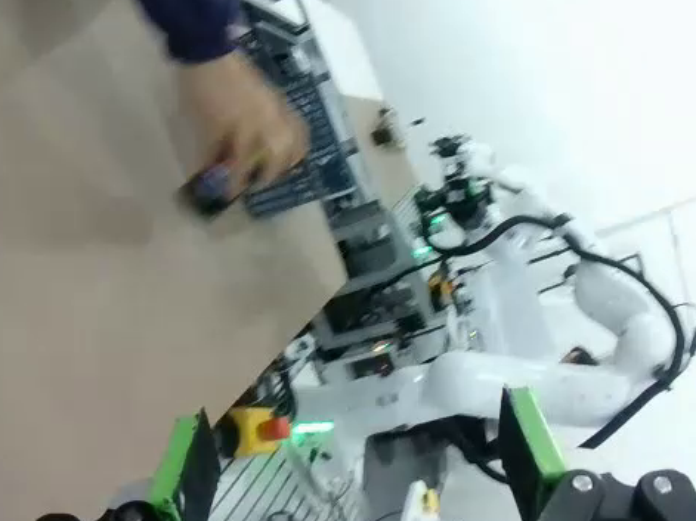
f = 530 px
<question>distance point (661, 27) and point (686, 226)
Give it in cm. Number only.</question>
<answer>148.6</answer>
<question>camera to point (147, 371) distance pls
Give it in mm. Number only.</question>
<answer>511</answer>
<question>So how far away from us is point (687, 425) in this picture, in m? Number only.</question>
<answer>2.579</answer>
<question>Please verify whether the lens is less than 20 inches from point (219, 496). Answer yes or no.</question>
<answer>No</answer>
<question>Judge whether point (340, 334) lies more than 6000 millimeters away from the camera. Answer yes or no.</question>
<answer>No</answer>
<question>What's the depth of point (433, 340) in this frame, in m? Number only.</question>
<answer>3.095</answer>
